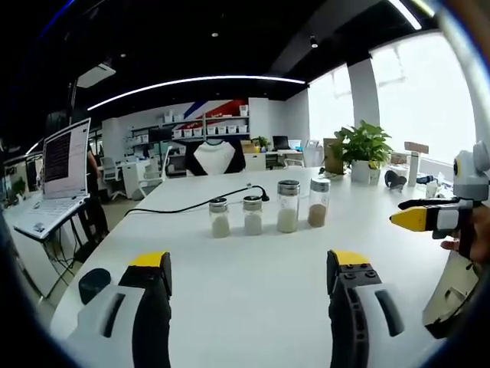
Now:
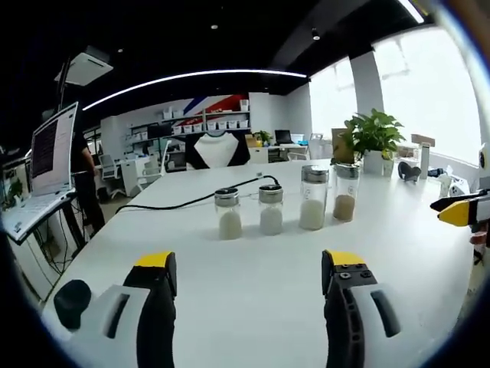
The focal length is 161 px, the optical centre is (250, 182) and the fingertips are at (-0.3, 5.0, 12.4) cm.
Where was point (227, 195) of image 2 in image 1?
[218, 203]
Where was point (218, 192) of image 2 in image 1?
[211, 201]
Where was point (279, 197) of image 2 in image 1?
[257, 206]
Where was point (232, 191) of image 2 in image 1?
[222, 201]
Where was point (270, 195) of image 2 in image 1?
[251, 205]
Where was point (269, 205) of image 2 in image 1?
[251, 212]
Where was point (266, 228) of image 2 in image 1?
[249, 230]
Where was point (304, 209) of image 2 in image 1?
[280, 216]
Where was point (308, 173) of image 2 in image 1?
[282, 188]
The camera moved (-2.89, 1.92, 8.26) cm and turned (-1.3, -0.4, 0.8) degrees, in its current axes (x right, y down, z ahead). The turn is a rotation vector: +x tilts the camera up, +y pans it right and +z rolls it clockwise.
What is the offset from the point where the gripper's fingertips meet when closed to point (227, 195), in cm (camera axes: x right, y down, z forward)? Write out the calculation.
Match in image 1: (218, 203)
Lens distortion: small
Without the rotation = (218, 203) rotated by (1.3, 0.4, -0.8) degrees = (220, 200)
Disparity in x = 220 − 227 = -7 px, too small to triangulate
Depth by eye ≈ 27.1 cm
Right of the camera = (x − centre x) × depth / focal length = (227 − 250) × 27.1 / 161 = -3.9 cm
Down from the camera = (y − centre y) × depth / focal length = (195 − 182) × 27.1 / 161 = 2.2 cm
Offset = (right, down, depth) − fingertips = (-3.9, 2.2, 27.1) − (-0.3, 5.0, 12.4) = (-3.6, -2.8, 14.7) cm
If I closed now, would that point be between the fingertips? no
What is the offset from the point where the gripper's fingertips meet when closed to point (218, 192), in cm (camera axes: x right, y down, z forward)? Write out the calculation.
Match in image 1: (211, 201)
Lens distortion: small
Without the rotation = (211, 201) rotated by (1.3, 0.4, -0.8) degrees = (213, 198)
Disparity in y = 198 − 192 = 6 px, too small to triangulate
Depth by eye ≈ 27.9 cm
Right of the camera = (x − centre x) × depth / focal length = (218 − 250) × 27.9 / 161 = -5.5 cm
Down from the camera = (y − centre y) × depth / focal length = (192 − 182) × 27.9 / 161 = 1.7 cm
Offset = (right, down, depth) − fingertips = (-5.5, 1.7, 27.9) − (-0.3, 5.0, 12.4) = (-5.2, -3.3, 15.5) cm
If I closed now, would that point be between the fingertips? no
